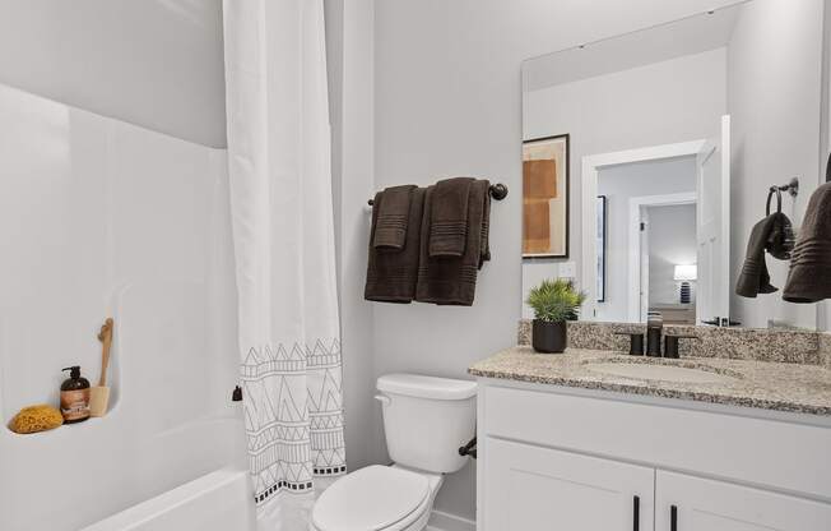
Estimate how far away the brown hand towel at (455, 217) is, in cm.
167.3
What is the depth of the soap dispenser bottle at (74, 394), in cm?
136.0
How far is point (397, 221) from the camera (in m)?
1.790
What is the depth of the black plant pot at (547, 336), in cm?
147.7
